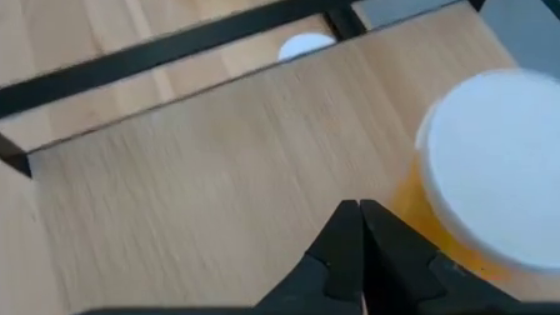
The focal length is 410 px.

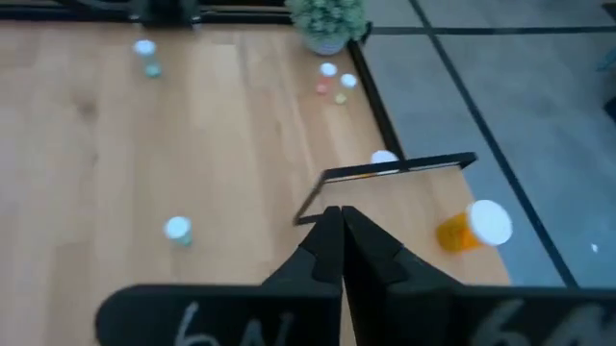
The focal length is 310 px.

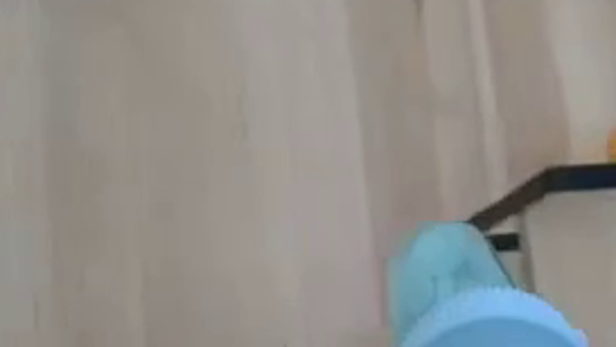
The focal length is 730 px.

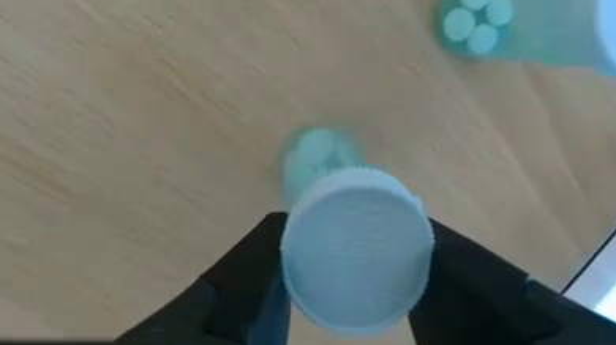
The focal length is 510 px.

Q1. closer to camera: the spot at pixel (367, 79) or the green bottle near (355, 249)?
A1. green bottle near (355, 249)

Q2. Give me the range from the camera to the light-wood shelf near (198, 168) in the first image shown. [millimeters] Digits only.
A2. 150

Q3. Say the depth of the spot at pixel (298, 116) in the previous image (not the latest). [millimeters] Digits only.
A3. 471

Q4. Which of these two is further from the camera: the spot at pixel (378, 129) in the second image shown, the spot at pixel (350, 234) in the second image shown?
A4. spot at pixel (378, 129) in the second image shown

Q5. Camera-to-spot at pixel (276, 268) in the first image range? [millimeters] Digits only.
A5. 135

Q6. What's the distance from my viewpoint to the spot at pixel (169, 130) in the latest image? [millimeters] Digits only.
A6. 127

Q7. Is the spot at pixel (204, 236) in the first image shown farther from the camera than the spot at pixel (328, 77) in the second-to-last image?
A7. Nope

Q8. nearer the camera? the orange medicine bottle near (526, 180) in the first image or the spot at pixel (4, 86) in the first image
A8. orange medicine bottle near (526, 180) in the first image

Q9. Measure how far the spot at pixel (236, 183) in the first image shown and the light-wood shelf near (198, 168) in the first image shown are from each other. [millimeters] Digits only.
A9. 15

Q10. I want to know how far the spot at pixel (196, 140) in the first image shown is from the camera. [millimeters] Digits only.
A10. 155

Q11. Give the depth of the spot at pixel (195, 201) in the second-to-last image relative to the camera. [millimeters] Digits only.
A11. 452

